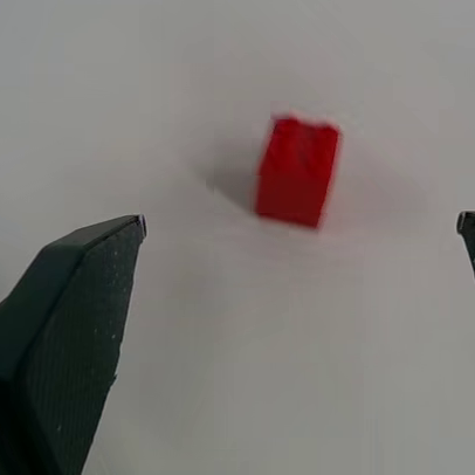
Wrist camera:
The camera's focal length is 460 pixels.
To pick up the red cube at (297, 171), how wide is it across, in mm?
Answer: 29 mm
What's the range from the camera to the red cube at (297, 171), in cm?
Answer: 18.1 cm
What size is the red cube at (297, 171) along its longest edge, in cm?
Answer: 4.4 cm
